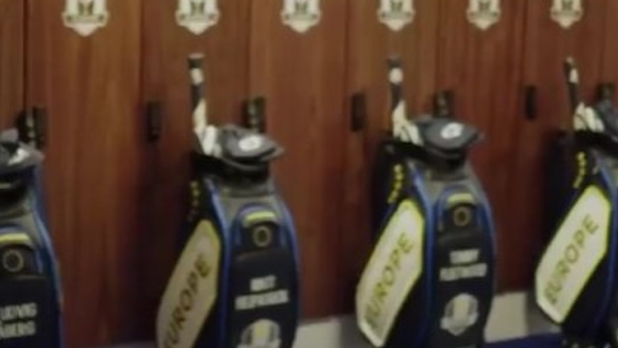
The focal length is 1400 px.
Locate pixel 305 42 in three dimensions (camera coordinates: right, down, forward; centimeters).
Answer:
(-1, -45, 483)

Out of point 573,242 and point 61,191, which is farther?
point 573,242

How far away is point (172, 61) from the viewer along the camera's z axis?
4.55m

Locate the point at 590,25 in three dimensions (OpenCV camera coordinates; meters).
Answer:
(1.11, -0.58, 5.57)

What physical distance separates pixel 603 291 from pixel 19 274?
2.33 metres

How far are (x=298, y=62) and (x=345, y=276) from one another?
83cm

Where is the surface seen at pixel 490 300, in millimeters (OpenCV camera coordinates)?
(629, 439, 4948)

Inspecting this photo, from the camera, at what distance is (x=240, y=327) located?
14.3ft

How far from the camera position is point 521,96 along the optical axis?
542 centimetres

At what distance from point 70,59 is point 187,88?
432 millimetres

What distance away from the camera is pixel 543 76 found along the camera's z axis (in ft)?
17.9

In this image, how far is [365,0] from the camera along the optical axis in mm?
4933

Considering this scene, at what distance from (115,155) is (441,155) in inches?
44.1

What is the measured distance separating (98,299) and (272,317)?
0.60 metres

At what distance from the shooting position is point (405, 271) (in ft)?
15.8

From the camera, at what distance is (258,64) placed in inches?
187

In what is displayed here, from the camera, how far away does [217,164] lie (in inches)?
173

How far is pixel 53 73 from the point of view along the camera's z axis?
14.2 ft

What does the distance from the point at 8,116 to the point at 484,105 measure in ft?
6.28

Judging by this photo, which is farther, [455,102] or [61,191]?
[455,102]
